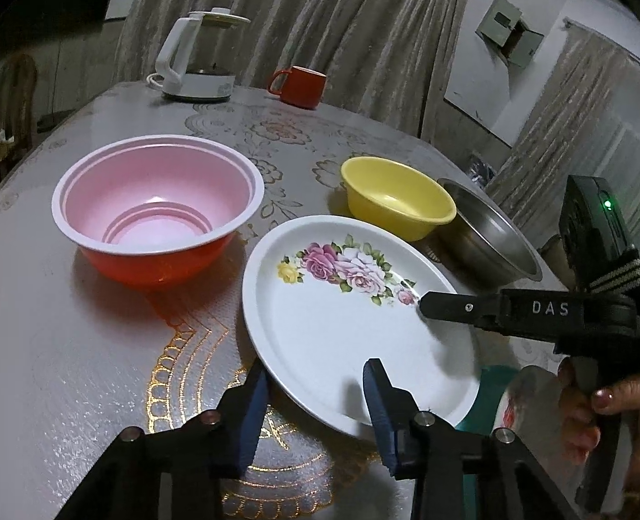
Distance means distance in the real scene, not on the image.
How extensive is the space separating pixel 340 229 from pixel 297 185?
0.097 meters

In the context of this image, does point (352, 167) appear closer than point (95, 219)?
No

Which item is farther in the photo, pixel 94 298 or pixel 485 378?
pixel 485 378

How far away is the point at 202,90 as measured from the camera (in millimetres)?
371

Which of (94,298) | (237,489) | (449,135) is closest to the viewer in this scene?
(237,489)

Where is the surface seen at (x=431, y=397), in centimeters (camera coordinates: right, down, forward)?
(6.5, 7.8, 13.6)

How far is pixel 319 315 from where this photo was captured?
0.522 feet

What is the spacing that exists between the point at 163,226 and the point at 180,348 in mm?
90

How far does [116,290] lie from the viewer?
0.123 m

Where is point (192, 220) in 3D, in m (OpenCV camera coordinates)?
(-0.087, -0.029, 0.176)

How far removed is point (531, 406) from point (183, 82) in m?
0.581

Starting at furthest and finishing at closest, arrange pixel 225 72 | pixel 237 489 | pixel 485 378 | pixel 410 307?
pixel 225 72, pixel 410 307, pixel 485 378, pixel 237 489

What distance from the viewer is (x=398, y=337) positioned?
0.169 metres

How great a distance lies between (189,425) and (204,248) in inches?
2.77

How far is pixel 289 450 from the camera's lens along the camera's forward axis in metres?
0.102

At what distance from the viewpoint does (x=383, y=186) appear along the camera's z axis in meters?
0.297

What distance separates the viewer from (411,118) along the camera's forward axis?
1.610 metres

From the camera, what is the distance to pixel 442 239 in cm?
30.2

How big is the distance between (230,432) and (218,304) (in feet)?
0.282

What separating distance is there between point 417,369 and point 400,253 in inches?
3.55

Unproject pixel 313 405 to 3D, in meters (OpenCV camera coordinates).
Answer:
(-0.002, 0.055, 0.096)

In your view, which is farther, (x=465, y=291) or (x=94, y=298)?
(x=465, y=291)

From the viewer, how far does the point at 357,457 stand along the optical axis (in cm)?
10.8
